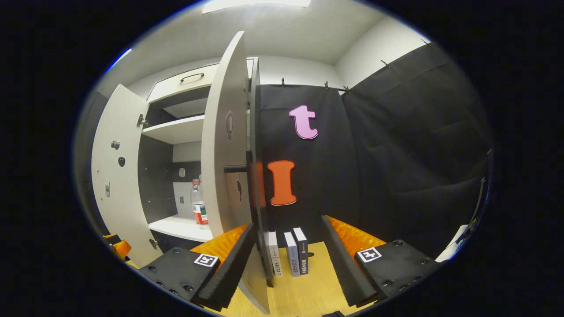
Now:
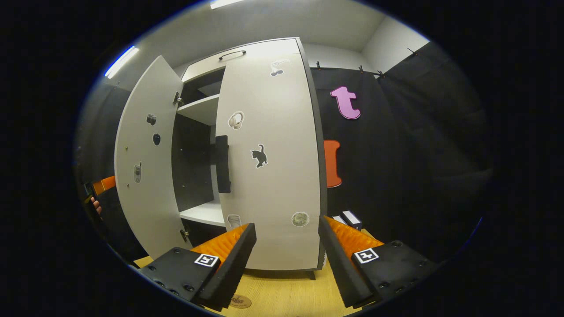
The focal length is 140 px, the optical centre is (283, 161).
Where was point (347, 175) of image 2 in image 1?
[302, 194]
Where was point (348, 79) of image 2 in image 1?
[310, 97]
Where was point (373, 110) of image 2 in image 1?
[332, 129]
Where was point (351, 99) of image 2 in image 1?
[310, 118]
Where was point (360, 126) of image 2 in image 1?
[316, 146]
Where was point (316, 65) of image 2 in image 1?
[281, 82]
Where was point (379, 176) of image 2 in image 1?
[335, 193]
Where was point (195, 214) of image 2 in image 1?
[161, 226]
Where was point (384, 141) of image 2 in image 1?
[341, 159]
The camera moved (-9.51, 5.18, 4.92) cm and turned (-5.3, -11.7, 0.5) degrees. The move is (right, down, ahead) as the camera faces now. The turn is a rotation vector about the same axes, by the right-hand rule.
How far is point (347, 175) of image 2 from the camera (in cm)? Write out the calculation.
Match in image 1: (302, 194)
Lens distortion: too large to triangulate
Estimated depth ≈ 74.3 cm
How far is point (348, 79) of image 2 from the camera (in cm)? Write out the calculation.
Match in image 1: (310, 97)
Lens distortion: too large to triangulate
Estimated depth ≈ 78.1 cm
